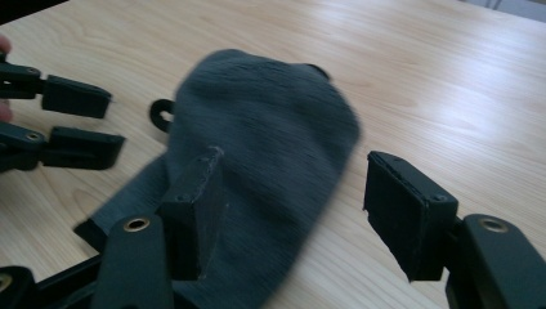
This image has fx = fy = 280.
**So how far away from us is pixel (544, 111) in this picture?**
236 millimetres

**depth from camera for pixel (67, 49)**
290 millimetres

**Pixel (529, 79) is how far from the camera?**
263 millimetres

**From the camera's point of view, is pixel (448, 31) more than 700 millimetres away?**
no

